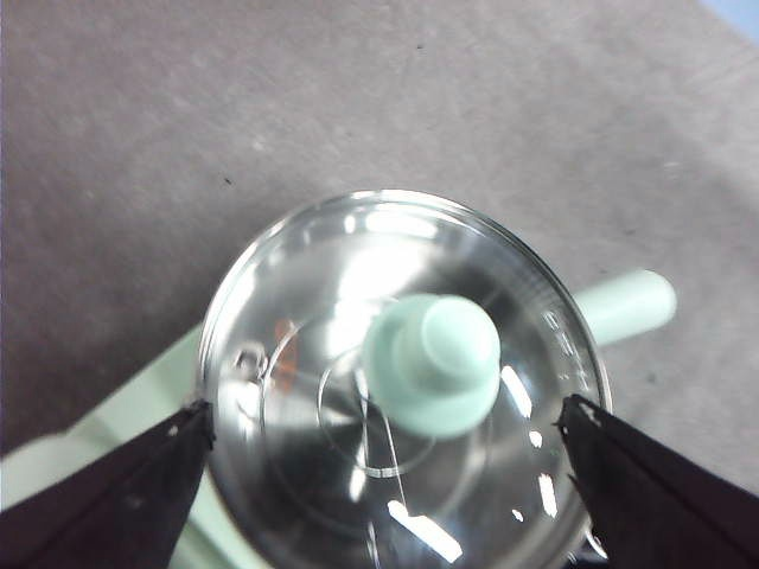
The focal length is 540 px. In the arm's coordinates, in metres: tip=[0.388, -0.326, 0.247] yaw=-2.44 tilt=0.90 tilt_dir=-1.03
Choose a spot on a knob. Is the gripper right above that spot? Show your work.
Knob: at (433, 362)
Spot straight below the gripper: (346, 479)
Gap right in the picture ≈ 0.018 m
Gap up in the picture ≈ 0.024 m
Picture right, in the arm's axes = (cos(yaw), sin(yaw)) = (cos(-2.44), sin(-2.44)) = (-0.764, -0.645)
Picture up, in the arm's axes = (-sin(yaw), cos(yaw)) = (0.645, -0.764)
Move = gap right × picture right + gap up × picture up = 0.018 × (-0.764, -0.645) + 0.024 × (0.645, -0.764) = (0.002, -0.030) m
Target = tip + move = (0.388, -0.326) + (0.002, -0.030) = (0.390, -0.356) m
Length of the move = √(0.002² + (-0.030)²) = 0.030 m
Lined up (within 0.02 m)? 0.030 ≥ 0.02, so no
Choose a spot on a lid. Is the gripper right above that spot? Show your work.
Lid: at (403, 392)
Spot straight below the gripper: (346, 479)
Gap right in the picture ≈ 0.012 m
Gap up in the picture ≈ 0.021 m
Picture right, in the arm's axes = (cos(yaw), sin(yaw)) = (cos(-2.44), sin(-2.44)) = (-0.764, -0.645)
Picture up, in the arm's axes = (-sin(yaw), cos(yaw)) = (0.645, -0.764)
Move = gap right × picture right + gap up × picture up = 0.012 × (-0.764, -0.645) + 0.021 × (0.645, -0.764) = (0.004, -0.024) m
Target = tip + move = (0.388, -0.326) + (0.004, -0.024) = (0.392, -0.350) m
Length of the move = √(0.004² + (-0.024)²) = 0.024 m
Lined up (within 0.02 m)? 0.024 ≥ 0.02, so no
